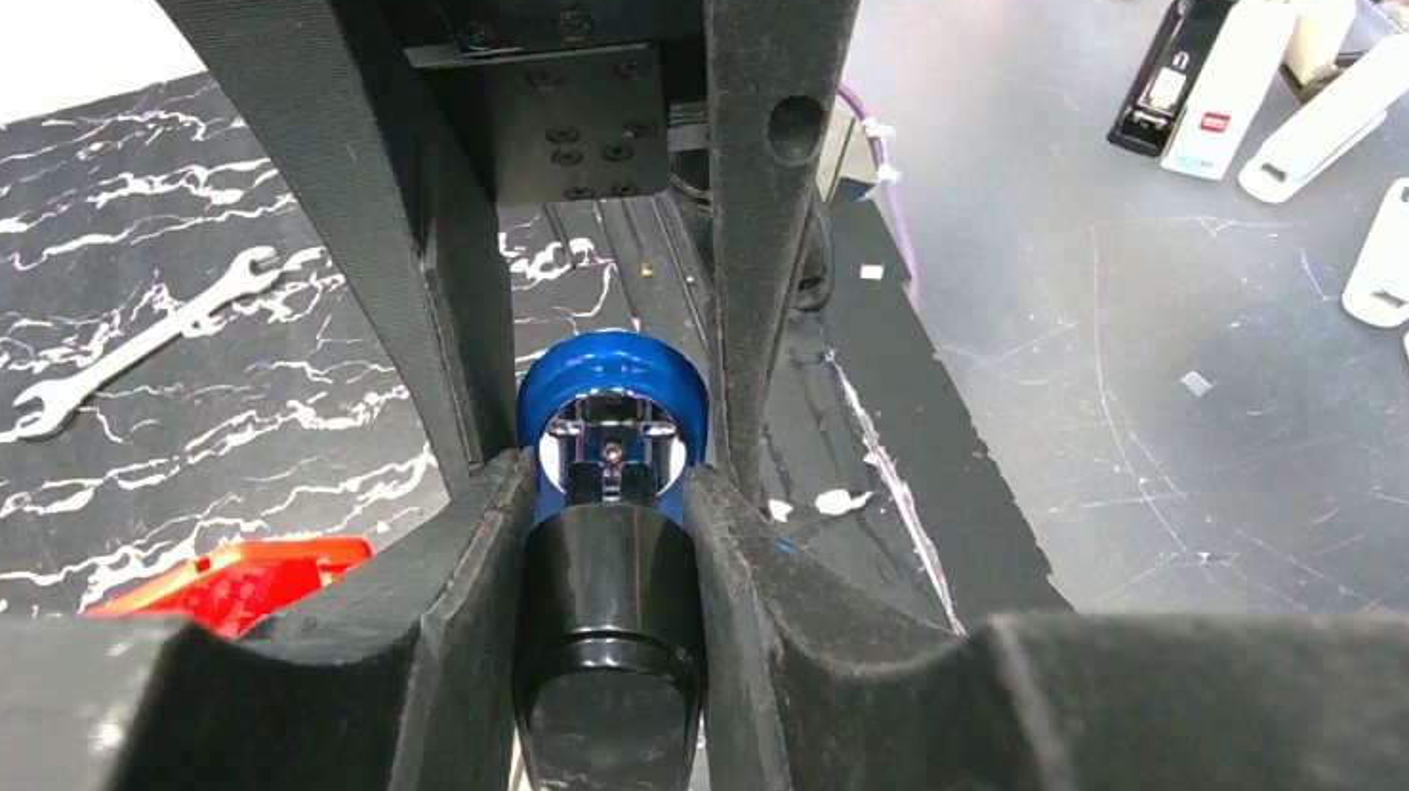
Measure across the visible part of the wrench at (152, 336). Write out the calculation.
Real size ~ 18.6 cm
Endpoints: (16, 428), (276, 254)
Size in pixels = sqrt((276 - 16)**2 + (428 - 254)**2) = 313 px
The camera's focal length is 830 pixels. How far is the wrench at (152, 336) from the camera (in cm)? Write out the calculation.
Distance = focal length * real size / size in pixels = 830 * 18.6 / 313 = 49.3 cm
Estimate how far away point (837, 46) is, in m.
0.103
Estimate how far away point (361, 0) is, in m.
0.107
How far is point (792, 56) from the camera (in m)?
0.103
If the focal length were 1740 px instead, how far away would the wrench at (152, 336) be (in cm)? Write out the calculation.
Distance = focal length * real size / size in pixels = 1740 * 18.6 / 313 = 103.4 cm
